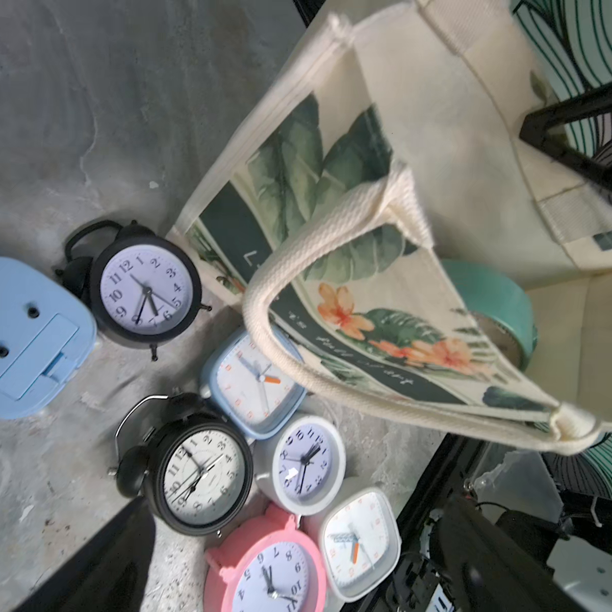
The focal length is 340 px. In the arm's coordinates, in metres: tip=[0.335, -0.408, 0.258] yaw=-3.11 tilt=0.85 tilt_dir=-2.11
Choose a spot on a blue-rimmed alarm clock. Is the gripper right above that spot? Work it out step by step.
Blue-rimmed alarm clock: pixel (255, 393)
Spot straight below the gripper: (155, 431)
Error right in the image ≈ 0.089 m
Error up in the image ≈ 0.027 m
Image right, in the arm's axes = (cos(yaw), sin(yaw)) = (cos(-3.11), sin(-3.11)) = (-1.000, -0.032)
Image up, in the arm's axes = (-sin(yaw), cos(yaw)) = (0.032, -1.000)
Move = error right * image right + error up * image up = 0.089 * (-1.000, -0.032) + 0.027 * (0.032, -1.000) = (-0.088, -0.030) m
New position = tip + move = (0.335, -0.408) + (-0.088, -0.030) = (0.247, -0.438) m
Distance to move = sqrt((-0.088)^2 + (-0.030)^2) = 0.093 m
Lined up (within 0.02 m)? 0.093 >= 0.02, so no
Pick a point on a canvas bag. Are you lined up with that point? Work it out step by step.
Canvas bag: pixel (374, 171)
Spot straight below the gripper: (155, 431)
Error right in the image ≈ 0.034 m
Error up in the image ≈ 0.108 m
Image right, in the arm's axes = (cos(yaw), sin(yaw)) = (cos(-3.11), sin(-3.11)) = (-1.000, -0.032)
Image up, in the arm's axes = (-sin(yaw), cos(yaw)) = (0.032, -1.000)
Move = error right * image right + error up * image up = 0.034 * (-1.000, -0.032) + 0.108 * (0.032, -1.000) = (-0.031, -0.109) m
New position = tip + move = (0.335, -0.408) + (-0.031, -0.109) = (0.304, -0.517) m
Distance to move = sqrt((-0.031)^2 + (-0.109)^2) = 0.113 m
Lined up (within 0.02 m)? 0.113 >= 0.02, so no
